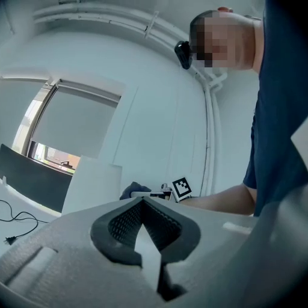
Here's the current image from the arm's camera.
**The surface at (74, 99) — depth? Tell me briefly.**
In this image, the depth of the surface at (74, 99) is roughly 0.588m.

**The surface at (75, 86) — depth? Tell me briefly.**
In this image, the depth of the surface at (75, 86) is roughly 0.578m.

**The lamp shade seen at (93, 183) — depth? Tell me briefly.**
In this image, the depth of the lamp shade seen at (93, 183) is roughly 0.172m.

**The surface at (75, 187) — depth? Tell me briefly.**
In this image, the depth of the surface at (75, 187) is roughly 0.159m.

